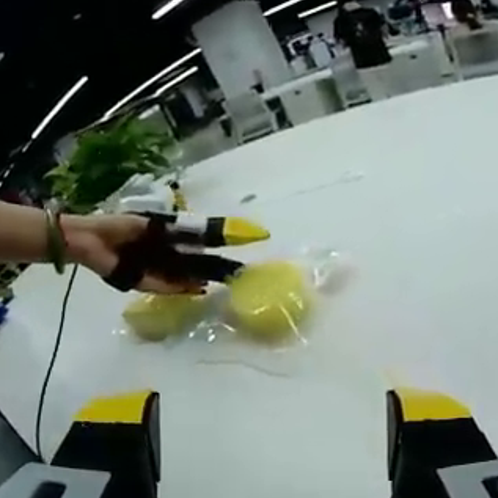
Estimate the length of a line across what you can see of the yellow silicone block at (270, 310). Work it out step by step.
Actual size ≈ 8.0 cm
Edges: (270, 263), (270, 340)
Size in pixels = 340 - 263 = 77 px
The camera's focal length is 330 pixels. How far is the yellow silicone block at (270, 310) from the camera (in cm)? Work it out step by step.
Depth = focal length × actual size / size in pixels = 330 × 8.0 / 77 = 34.3 cm
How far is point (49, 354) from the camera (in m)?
0.51
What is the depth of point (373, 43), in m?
2.30
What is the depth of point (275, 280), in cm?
32.8
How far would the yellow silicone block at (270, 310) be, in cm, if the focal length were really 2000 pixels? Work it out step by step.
Depth = focal length × actual size / size in pixels = 2000 × 8.0 / 77 = 207.8 cm
